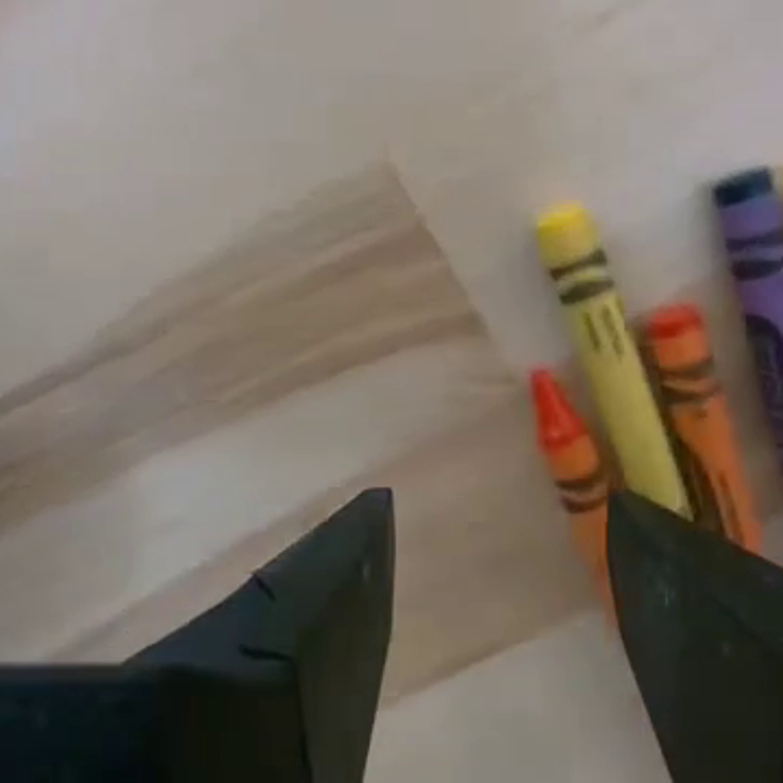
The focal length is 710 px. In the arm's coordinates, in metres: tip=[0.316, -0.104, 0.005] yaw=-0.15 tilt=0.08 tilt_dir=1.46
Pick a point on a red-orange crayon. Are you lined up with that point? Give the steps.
Red-orange crayon: at (579, 475)
Going straight down, the gripper lands at: (498, 490)
Gap right in the image ≈ 0.014 m
Gap up in the image ≈ 0.004 m
Image right, in the arm's axes = (cos(yaw), sin(yaw)) = (cos(-0.15), sin(-0.15)) = (0.989, -0.149)
Image up, in the arm's axes = (-sin(yaw), cos(yaw)) = (0.149, 0.989)
Move = gap right * image right + gap up * image up = 0.014 * (0.989, -0.149) + 0.004 * (0.149, 0.989) = (0.014, 0.002) m
Goal = tip + move = (0.316, -0.104) + (0.014, 0.002) = (0.330, -0.102) m
Distance to move = sqrt(0.014^2 + 0.002^2) = 0.014 m
Lined up (within 0.02 m)? 0.014 < 0.02, so yes
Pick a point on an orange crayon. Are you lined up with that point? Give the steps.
Orange crayon: at (690, 390)
Going straight down, the gripper lands at: (498, 490)
Gap right in the image ≈ 0.030 m
Gap up in the image ≈ 0.019 m
Image right, in the arm's axes = (cos(yaw), sin(yaw)) = (cos(-0.15), sin(-0.15)) = (0.989, -0.149)
Image up, in the arm's axes = (-sin(yaw), cos(yaw)) = (0.149, 0.989)
Move = gap right * image right + gap up * image up = 0.030 * (0.989, -0.149) + 0.019 * (0.149, 0.989) = (0.033, 0.014) m
Goal = tip + move = (0.316, -0.104) + (0.033, 0.014) = (0.349, -0.090) m
Distance to move = sqrt(0.033^2 + 0.014^2) = 0.036 m
Lined up (within 0.02 m)? 0.036 >= 0.02, so no
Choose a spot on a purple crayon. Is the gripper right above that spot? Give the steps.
Purple crayon: at (753, 216)
Going straight down, the gripper lands at: (498, 490)
Gap right in the image ≈ 0.037 m
Gap up in the image ≈ 0.046 m
Image right, in the arm's axes = (cos(yaw), sin(yaw)) = (cos(-0.15), sin(-0.15)) = (0.989, -0.149)
Image up, in the arm's axes = (-sin(yaw), cos(yaw)) = (0.149, 0.989)
Move = gap right * image right + gap up * image up = 0.037 * (0.989, -0.149) + 0.046 * (0.149, 0.989) = (0.043, 0.040) m
Goal = tip + move = (0.316, -0.104) + (0.043, 0.040) = (0.359, -0.064) m
Distance to move = sqrt(0.043^2 + 0.040^2) = 0.059 m
Lined up (within 0.02 m)? 0.059 >= 0.02, so no
